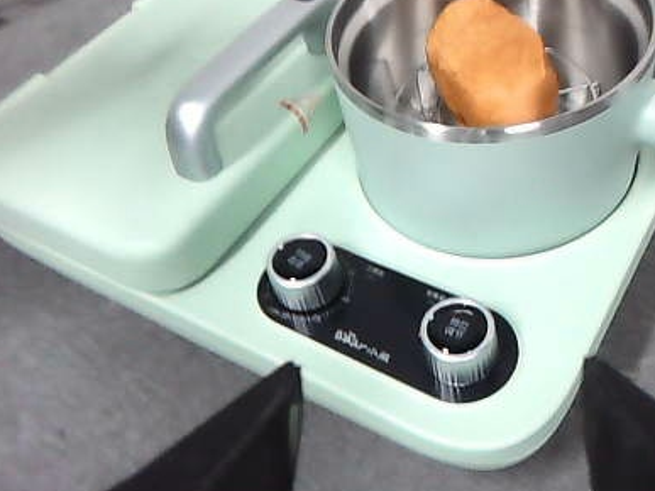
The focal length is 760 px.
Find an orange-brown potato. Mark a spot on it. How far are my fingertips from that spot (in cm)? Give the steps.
Where the fingertips would meet: at (442, 385), depth ≈ 12.3 cm
Orange-brown potato: at (496, 78), depth ≈ 34.8 cm
Ahead = object depth - fingertip depth = 34.8 - 12.3 = 22.5 cm
Right of the fingertips ≈ 2.6 cm
Down from the fingertips ≈ -8.6 cm
Distance = √(ahead² + right² + down²) = √(22.5² + 2.6² + (-8.6)²) = 24.2 cm
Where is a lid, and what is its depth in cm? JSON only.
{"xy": [68, 170], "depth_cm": 39.7}
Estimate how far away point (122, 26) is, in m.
0.486
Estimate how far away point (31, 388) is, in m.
0.414
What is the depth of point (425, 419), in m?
0.321
